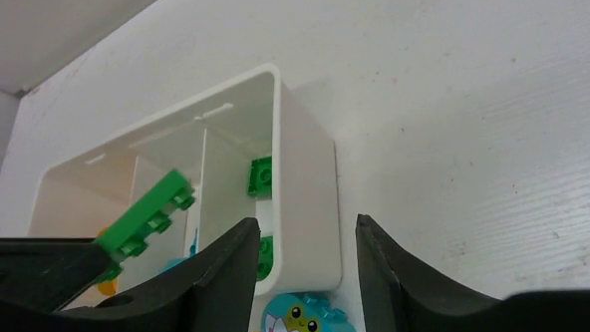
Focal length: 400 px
If the gripper and the small green lego at x=145, y=218 were listed in the camera's left-to-right order, would the small green lego at x=145, y=218 come first?
Yes.
Hand placement for shoving the small green lego at x=145, y=218 toward the gripper: left or right side of it, from the camera's view?
Left.
